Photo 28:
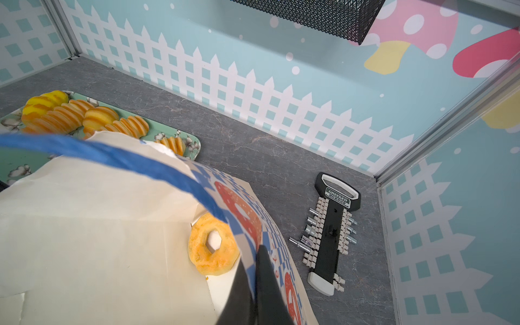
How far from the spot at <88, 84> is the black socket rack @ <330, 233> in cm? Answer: 81.8
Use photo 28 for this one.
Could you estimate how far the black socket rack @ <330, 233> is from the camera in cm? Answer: 43.1
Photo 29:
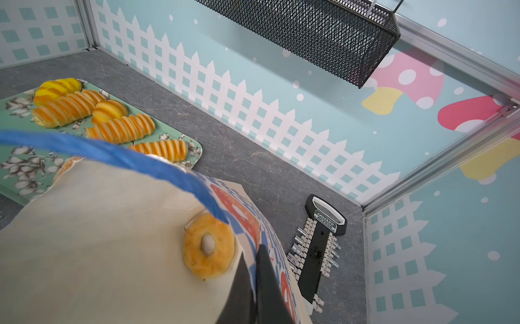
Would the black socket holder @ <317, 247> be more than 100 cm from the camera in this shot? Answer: no
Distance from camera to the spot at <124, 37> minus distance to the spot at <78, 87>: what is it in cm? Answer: 15.4
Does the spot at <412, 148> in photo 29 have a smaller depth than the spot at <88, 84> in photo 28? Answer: yes
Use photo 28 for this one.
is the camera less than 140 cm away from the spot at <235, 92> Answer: yes
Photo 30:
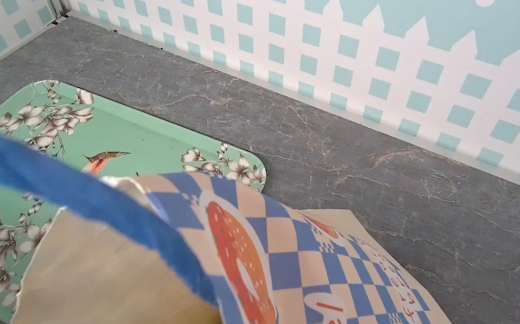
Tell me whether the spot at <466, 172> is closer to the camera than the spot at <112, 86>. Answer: yes
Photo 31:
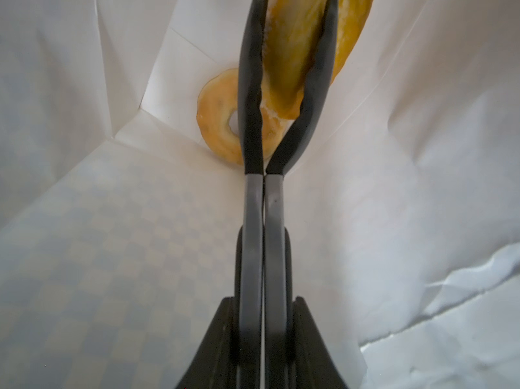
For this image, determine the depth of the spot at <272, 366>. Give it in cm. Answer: 6.3
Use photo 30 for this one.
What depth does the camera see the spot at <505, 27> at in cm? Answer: 44.0
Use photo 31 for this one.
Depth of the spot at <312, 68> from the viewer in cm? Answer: 9.5
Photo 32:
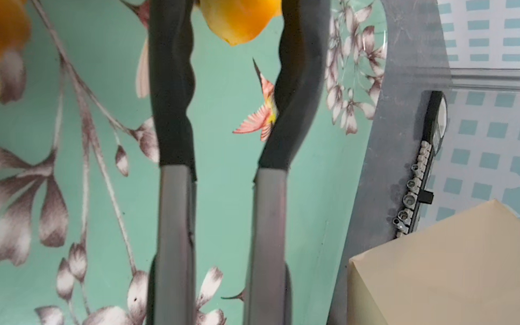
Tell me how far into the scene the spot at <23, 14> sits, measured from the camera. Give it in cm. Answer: 7.5
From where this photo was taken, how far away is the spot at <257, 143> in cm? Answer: 21.9
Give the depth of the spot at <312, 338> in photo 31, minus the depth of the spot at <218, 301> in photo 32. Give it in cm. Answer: -14.8
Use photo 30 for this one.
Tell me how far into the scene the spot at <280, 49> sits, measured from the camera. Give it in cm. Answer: 63.2
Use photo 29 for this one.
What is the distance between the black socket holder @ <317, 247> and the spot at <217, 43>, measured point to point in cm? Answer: 60.2
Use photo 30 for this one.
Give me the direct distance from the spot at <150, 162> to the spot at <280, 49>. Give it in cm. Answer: 27.4
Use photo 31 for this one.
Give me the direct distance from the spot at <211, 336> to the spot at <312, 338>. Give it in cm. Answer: 3.0
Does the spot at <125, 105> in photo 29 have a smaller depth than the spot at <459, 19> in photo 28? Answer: no
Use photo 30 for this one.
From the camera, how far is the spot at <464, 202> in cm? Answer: 49.2
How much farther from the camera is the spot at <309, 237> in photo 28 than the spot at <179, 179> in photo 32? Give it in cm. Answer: 34.1
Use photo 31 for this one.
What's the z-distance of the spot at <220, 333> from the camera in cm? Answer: 6.6
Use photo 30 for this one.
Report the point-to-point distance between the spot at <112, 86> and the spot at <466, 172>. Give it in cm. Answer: 57.5
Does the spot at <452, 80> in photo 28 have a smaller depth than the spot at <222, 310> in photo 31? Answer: no
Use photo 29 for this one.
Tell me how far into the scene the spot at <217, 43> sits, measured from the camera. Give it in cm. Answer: 54.6
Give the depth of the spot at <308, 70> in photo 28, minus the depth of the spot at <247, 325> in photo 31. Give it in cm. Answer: 41.4
